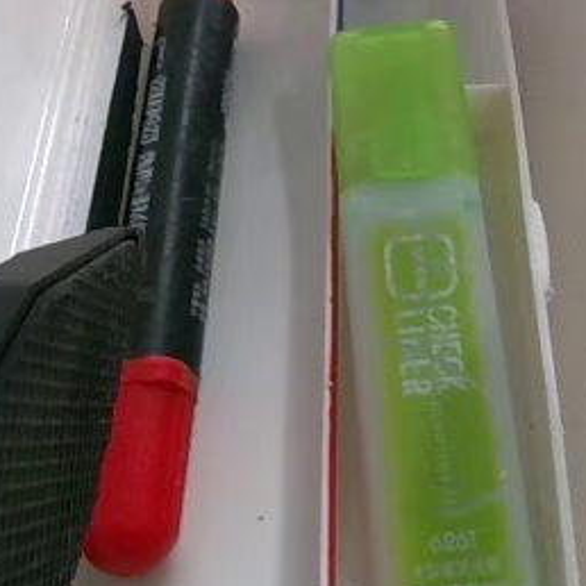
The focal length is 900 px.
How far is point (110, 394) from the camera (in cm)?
9.2
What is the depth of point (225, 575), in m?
0.148
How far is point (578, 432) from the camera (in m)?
0.157
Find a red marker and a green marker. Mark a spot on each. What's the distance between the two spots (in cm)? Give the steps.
Red marker: pixel (162, 269), depth: about 16.4 cm
Green marker: pixel (430, 337), depth: about 15.2 cm
Difference across the image: about 4.9 cm
Depth difference = 16.4 - 15.2 = 1.2 cm
Total distance = sqrt(difference across the image^2 + depth difference^2) = sqrt(4.9^2 + 1.2^2) = 5.0 cm
